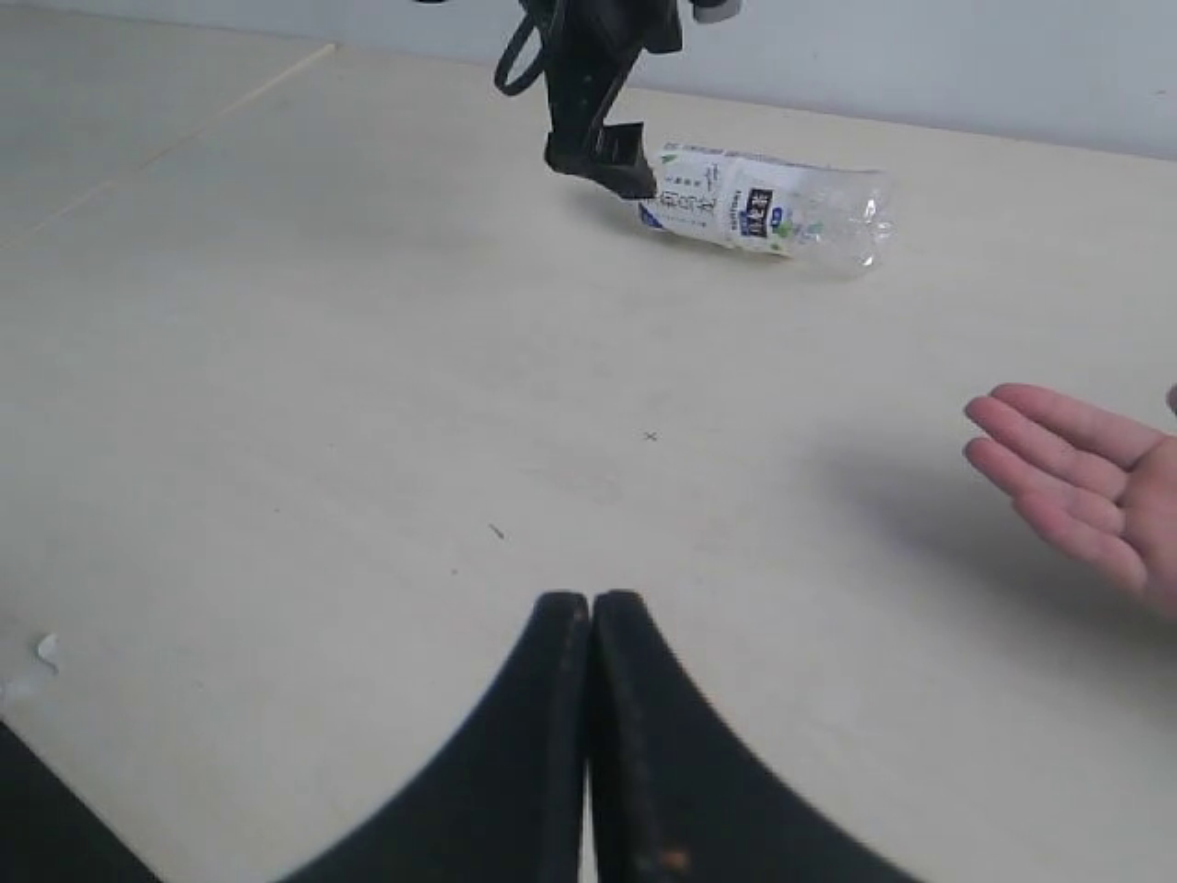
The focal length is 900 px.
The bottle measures 0.058 meters across.
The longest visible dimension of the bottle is 0.154 meters.
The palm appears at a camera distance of 0.357 meters.
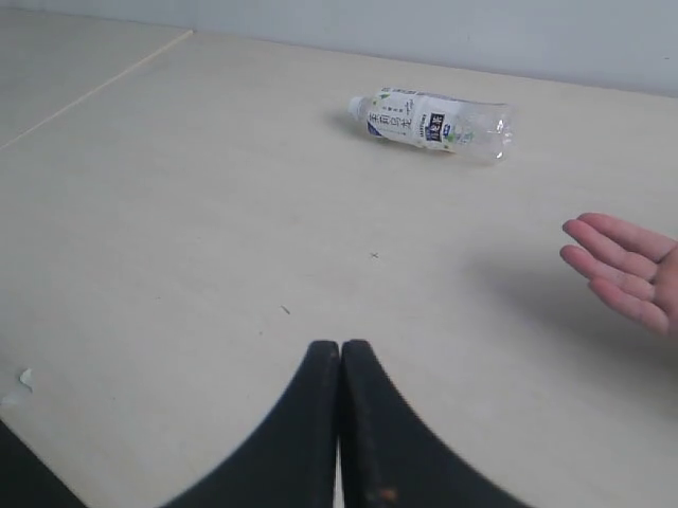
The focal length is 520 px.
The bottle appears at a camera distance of 0.592 meters.
